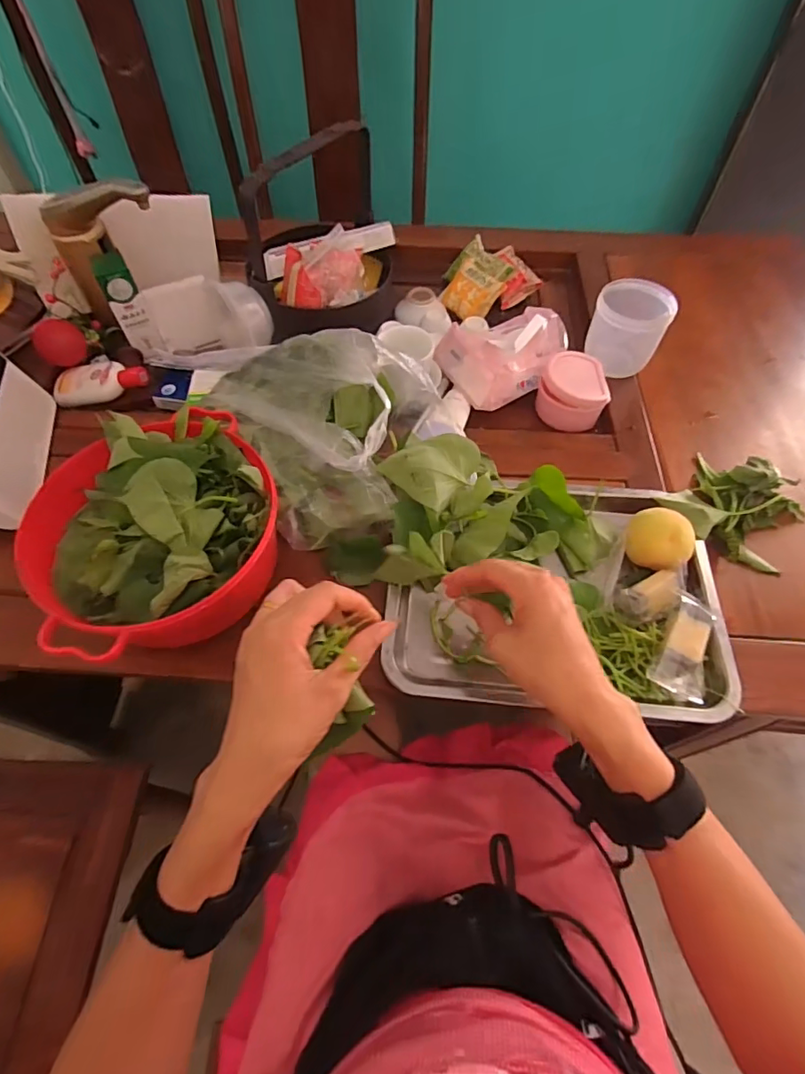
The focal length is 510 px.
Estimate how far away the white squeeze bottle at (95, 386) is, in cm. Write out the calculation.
Opposite edges: (53, 398), (145, 368)
Real span: about 12.9 cm
Span in pixels = sqrt((145 - 53)^2 + (398 - 368)^2) = 97 px
Depth = focal length * real span / span in pixels = 510 * 12.9 / 97 = 67.8 cm
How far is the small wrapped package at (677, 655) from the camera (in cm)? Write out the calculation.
Opposite edges: (687, 592), (674, 698)
Real span: about 9.4 cm
Span in pixels = sqrt((687 - 674)^2 + (698 - 592)^2) = 107 px
Depth = focal length * real span / span in pixels = 510 * 9.4 / 107 = 44.8 cm
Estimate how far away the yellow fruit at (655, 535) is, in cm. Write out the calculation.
Opposite edges: (624, 539), (695, 539)
Real span: about 6.9 cm
Span in pixels = 695 - 624 = 71 px
Depth = focal length * real span / span in pixels = 510 * 6.9 / 71 = 49.6 cm
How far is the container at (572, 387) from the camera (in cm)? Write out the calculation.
Opposite edges: (572, 350), (572, 433)
Real span: about 10.4 cm
Span in pixels = 433 - 350 = 83 px
Depth = focal length * real span / span in pixels = 510 * 10.4 / 83 = 63.9 cm
